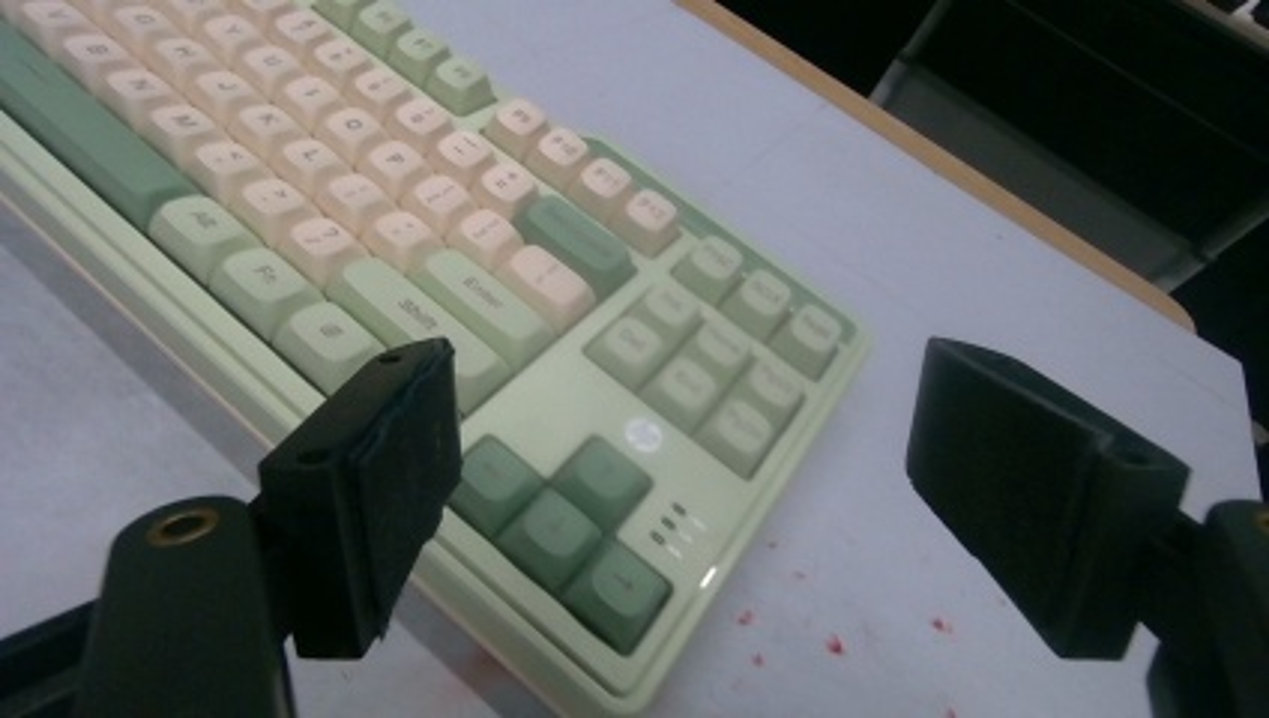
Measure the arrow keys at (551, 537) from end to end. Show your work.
Actual size: about 1.7 cm
Opposite edges: (525, 568), (576, 509)
Apparent size = sqrt((576 - 525)^2 + (568 - 509)^2) = 78 px
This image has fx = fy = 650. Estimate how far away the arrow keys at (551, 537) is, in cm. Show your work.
Distance from the camera = focal length * actual size / apparent size = 650 * 1.7 / 78 = 14.2 cm
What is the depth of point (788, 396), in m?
0.184
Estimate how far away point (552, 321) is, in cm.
18.3
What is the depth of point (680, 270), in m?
0.209
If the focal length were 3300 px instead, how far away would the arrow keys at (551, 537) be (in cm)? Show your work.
Distance from the camera = focal length * actual size / apparent size = 3300 * 1.7 / 78 = 71.9 cm
